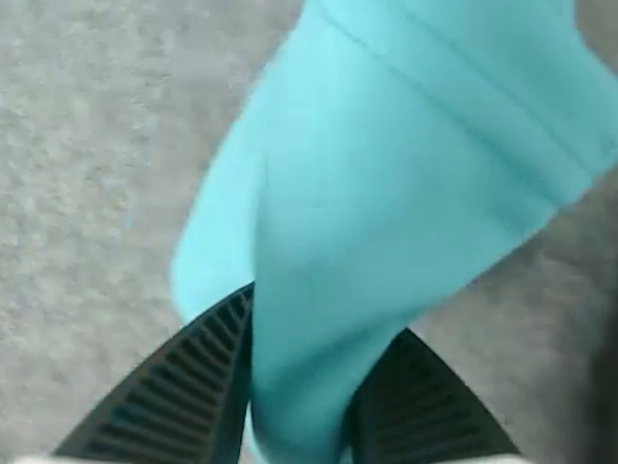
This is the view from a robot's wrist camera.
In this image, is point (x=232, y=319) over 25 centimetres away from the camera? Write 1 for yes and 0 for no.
0

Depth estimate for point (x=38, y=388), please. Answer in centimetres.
Approximately 25.4 centimetres.

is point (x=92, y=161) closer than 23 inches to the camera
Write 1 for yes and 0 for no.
1

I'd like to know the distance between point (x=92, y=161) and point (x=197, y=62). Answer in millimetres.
Approximately 61 millimetres.

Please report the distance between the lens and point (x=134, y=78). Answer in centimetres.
Approximately 22.7 centimetres.

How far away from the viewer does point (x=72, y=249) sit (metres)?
Approximately 0.243 metres.

